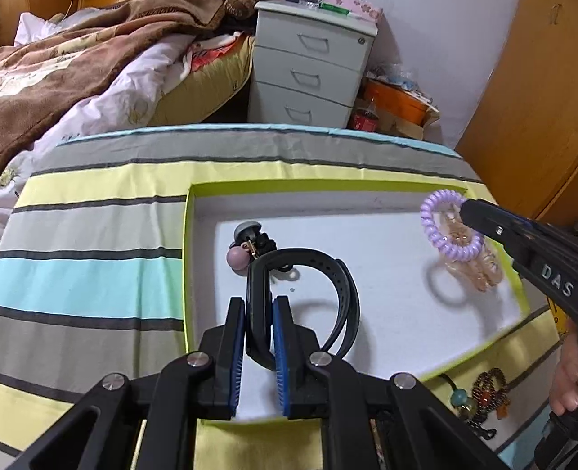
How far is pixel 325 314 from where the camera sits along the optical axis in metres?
0.175

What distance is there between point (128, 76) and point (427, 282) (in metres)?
0.607

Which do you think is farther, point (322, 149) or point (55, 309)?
point (322, 149)

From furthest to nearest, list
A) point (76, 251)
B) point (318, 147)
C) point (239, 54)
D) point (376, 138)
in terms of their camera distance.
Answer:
point (239, 54) → point (376, 138) → point (318, 147) → point (76, 251)

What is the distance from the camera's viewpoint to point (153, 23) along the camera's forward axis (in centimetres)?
57.1

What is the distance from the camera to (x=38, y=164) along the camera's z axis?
203mm

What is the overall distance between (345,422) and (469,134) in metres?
1.507

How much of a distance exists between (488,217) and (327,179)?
0.122m

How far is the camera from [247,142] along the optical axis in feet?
0.889

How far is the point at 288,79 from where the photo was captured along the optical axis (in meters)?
0.869

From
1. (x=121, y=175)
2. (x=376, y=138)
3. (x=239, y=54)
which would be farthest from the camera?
(x=239, y=54)

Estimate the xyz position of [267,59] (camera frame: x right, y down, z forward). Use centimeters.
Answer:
(-5.8, -61.2, 82.4)

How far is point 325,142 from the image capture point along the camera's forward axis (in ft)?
0.979

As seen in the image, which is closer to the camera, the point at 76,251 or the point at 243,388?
the point at 243,388

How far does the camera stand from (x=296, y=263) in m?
0.146

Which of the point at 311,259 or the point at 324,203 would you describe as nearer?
the point at 311,259

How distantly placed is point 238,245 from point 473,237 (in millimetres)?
166

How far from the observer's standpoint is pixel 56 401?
9.9 cm

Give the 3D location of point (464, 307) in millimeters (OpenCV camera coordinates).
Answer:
(155, 62, 201)

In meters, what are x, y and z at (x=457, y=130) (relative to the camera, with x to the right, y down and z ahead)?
(0.918, -0.547, 1.206)

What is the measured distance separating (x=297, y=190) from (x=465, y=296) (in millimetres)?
177

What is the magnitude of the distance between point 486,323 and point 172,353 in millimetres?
256

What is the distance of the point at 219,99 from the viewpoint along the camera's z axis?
794mm
